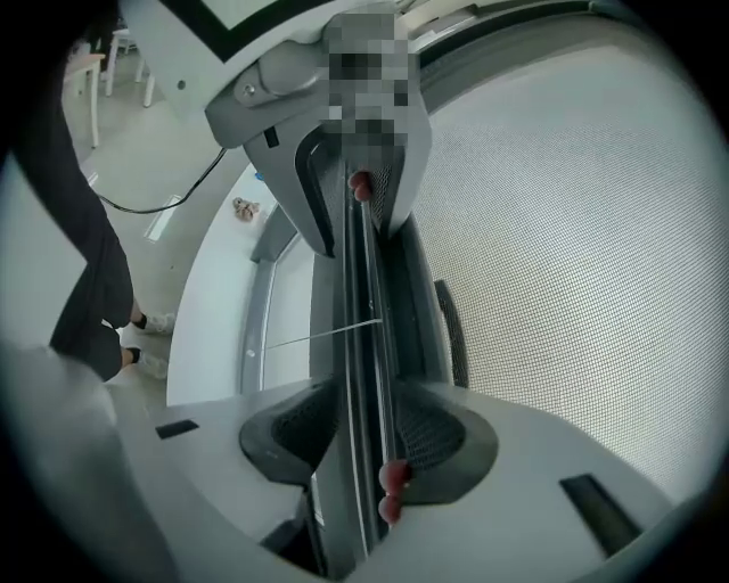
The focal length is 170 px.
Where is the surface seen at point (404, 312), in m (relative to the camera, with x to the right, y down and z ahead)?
(0.025, 0.014, 0.118)

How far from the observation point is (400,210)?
12.2 cm

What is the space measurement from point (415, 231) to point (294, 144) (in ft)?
0.322

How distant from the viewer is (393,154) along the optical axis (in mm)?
94

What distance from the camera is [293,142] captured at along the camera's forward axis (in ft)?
0.232

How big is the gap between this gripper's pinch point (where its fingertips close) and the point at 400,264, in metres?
0.082

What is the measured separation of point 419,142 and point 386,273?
0.092 meters

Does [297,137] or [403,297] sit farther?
[403,297]

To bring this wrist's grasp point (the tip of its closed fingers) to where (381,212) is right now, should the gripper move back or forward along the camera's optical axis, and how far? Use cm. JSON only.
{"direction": "forward", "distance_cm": 2.2}

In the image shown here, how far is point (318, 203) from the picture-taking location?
10.9 cm

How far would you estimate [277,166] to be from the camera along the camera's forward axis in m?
0.080

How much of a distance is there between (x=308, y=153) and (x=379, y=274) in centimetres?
9.3

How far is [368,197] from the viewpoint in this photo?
0.474 ft

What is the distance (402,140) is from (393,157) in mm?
14

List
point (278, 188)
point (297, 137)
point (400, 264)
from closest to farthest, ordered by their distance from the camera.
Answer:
point (297, 137) < point (278, 188) < point (400, 264)

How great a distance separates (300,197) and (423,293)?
104mm

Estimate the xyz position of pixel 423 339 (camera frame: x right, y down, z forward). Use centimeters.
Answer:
(3.6, 3.1, 10.8)

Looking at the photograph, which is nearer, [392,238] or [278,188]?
[278,188]

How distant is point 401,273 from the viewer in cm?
12.4

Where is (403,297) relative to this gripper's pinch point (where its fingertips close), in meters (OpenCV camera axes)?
(0.032, -0.049, 0.013)

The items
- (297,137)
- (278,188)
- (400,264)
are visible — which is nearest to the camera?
(297,137)

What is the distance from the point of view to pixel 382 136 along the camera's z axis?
0.269 ft

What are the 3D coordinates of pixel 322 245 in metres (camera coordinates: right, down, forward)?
(-0.032, -0.033, 0.116)

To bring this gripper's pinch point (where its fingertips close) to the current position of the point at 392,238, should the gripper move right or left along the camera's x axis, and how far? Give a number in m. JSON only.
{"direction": "right", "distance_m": 0.025}

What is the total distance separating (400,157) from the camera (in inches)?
3.69

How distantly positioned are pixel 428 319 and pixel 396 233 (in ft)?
0.221

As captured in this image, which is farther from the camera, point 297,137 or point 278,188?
point 278,188
